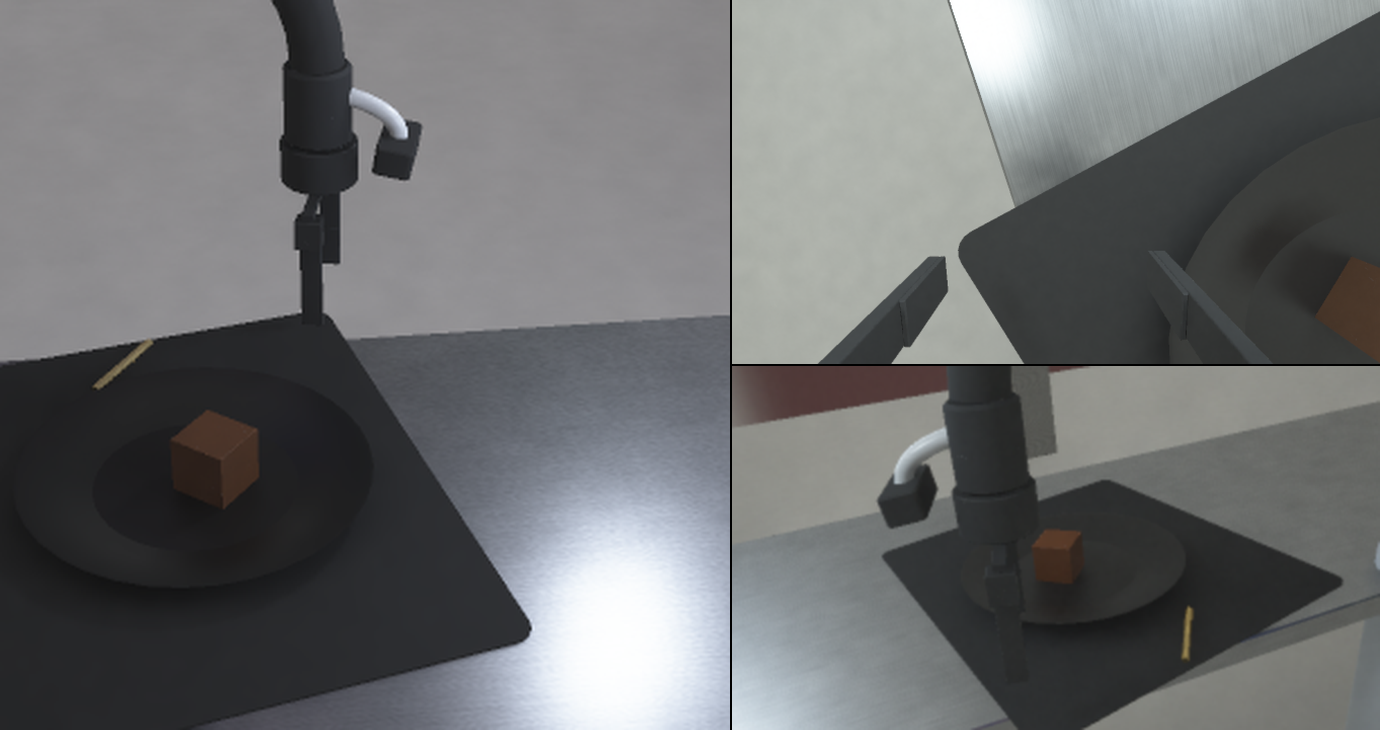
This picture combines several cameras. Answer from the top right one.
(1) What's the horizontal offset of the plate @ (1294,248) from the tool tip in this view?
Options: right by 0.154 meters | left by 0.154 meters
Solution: right by 0.154 meters
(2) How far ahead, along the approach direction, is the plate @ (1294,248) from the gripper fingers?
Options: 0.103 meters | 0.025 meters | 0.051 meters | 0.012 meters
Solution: 0.051 meters
